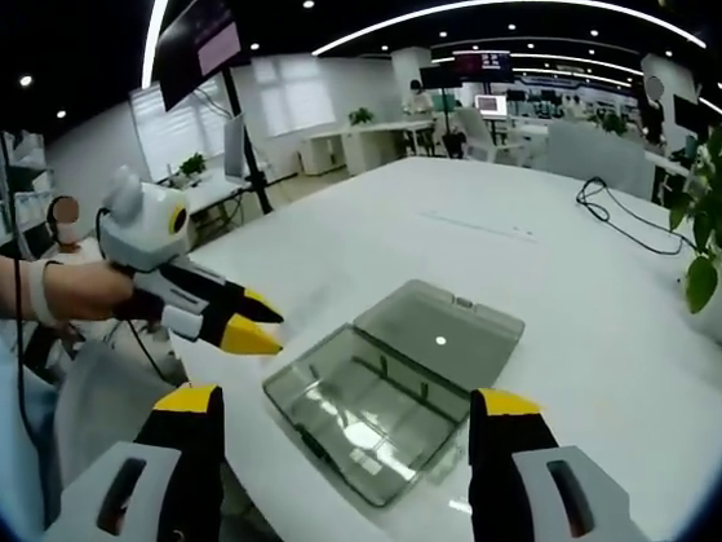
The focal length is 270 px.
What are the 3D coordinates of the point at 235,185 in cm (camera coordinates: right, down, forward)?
(-43.8, -30.2, 85.9)

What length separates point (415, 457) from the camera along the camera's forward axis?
0.197 meters

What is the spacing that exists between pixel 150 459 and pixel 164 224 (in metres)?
0.174

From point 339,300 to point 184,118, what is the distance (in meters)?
5.078

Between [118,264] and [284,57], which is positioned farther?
[284,57]

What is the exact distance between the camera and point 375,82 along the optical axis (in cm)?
515.2

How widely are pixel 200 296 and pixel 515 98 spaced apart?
267.17 inches

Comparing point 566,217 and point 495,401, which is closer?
point 495,401

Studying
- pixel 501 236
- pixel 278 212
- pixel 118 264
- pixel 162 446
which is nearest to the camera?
pixel 162 446

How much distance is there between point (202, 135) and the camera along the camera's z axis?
375.7 centimetres

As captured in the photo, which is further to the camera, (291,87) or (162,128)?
(291,87)

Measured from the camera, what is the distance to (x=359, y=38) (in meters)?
4.007

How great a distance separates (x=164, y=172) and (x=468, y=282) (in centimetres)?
504.8

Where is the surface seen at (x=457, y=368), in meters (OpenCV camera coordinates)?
(0.095, 0.094, 0.243)

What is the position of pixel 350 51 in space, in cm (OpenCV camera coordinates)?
(-15.0, -470.3, 446.9)

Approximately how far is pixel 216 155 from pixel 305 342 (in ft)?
16.115

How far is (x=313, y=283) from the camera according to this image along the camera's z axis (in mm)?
457

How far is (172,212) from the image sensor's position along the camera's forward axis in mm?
178

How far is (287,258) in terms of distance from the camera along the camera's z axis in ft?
1.825

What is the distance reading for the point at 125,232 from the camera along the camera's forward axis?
0.491 feet

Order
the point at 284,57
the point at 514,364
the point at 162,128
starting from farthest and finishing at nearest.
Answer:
the point at 284,57, the point at 162,128, the point at 514,364

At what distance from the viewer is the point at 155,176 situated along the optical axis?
351.8cm

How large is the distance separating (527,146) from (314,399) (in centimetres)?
264.0
